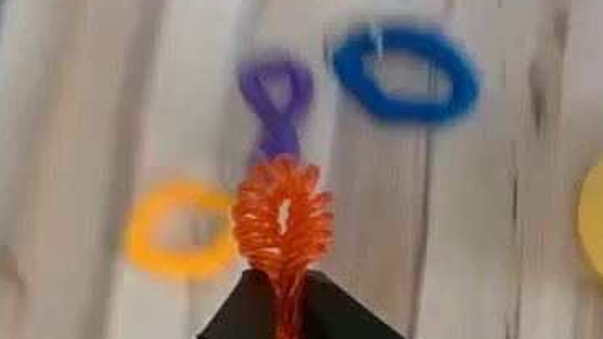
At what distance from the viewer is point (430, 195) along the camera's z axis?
0.740 feet

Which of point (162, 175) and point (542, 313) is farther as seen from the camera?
point (162, 175)

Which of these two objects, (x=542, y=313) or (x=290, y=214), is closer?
(x=290, y=214)

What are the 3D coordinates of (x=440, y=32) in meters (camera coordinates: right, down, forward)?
(0.058, -0.058, 0.239)

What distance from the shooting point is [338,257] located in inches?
8.85

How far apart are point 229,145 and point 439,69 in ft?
0.310

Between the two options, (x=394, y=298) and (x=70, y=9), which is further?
(x=70, y=9)

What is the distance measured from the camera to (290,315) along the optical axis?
3.56 inches

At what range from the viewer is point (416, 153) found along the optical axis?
0.753ft

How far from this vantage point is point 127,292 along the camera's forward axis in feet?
0.763

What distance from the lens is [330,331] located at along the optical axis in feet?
0.254

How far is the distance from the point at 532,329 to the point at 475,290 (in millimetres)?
25

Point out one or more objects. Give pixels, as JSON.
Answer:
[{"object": "orange coiled ring", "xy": [279, 224]}, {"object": "purple ring", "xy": [274, 88]}, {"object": "blue ring", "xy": [406, 73]}, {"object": "yellow-orange ring", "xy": [175, 226]}]

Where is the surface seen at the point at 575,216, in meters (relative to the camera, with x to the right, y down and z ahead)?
(0.104, 0.018, 0.218)

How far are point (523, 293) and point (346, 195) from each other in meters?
0.077

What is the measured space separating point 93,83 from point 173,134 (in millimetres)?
51

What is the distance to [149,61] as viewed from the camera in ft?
0.832

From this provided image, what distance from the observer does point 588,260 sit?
214 mm
